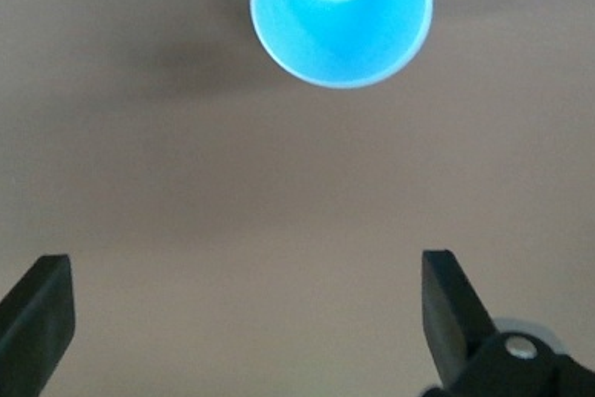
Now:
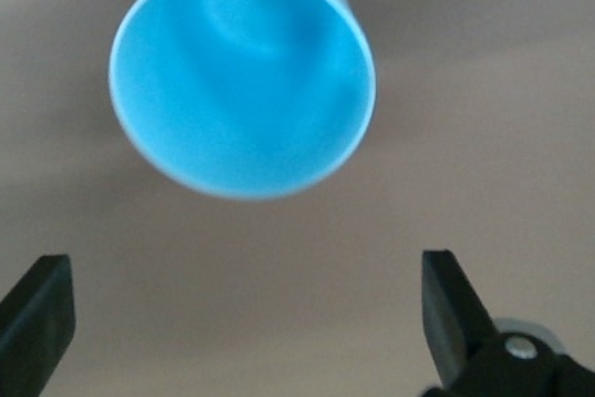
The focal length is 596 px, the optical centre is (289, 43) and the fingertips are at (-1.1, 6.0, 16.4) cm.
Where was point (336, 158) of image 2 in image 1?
[389, 66]
